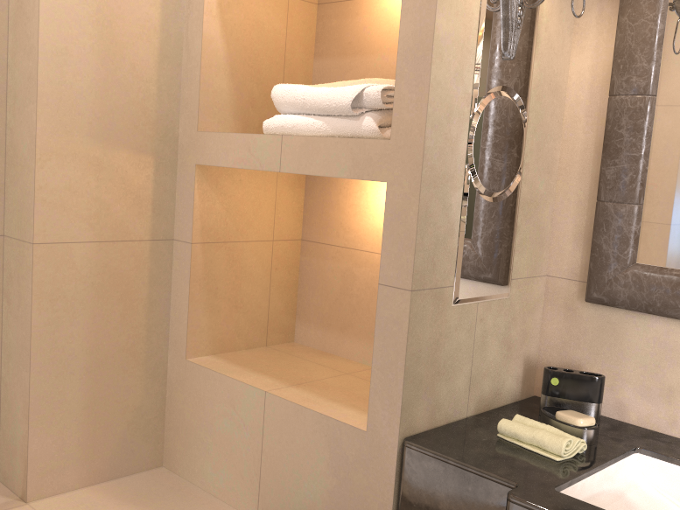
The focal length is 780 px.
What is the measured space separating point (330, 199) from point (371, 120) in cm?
56

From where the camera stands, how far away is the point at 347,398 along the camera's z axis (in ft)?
5.66

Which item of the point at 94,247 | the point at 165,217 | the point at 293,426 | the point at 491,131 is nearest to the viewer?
the point at 491,131

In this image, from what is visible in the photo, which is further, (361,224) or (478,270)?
(361,224)

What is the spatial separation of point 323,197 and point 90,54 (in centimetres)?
71

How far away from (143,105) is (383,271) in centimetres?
76

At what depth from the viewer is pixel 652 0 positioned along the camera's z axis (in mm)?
1574

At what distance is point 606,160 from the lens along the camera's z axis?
165 centimetres

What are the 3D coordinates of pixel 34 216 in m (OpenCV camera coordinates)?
(-0.67, -0.08, 1.67)

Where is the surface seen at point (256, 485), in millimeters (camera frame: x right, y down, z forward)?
(-189, 525, 1759)

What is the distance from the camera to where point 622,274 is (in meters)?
1.64

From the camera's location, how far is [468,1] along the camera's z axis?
56.6 inches

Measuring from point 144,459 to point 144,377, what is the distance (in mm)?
220

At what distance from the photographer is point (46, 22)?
5.35ft

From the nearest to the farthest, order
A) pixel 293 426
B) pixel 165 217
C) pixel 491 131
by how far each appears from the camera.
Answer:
pixel 491 131 < pixel 293 426 < pixel 165 217

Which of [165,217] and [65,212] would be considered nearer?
[65,212]

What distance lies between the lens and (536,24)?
1605 mm

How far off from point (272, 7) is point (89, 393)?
3.49 ft

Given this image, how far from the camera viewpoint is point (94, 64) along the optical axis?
1.72 metres

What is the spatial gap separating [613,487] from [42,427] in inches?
48.2

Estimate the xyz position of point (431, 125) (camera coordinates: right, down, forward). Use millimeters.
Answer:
(164, -234, 1407)

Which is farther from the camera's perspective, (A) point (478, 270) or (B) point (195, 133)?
(B) point (195, 133)

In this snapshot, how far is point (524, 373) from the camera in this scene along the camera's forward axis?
70.3 inches
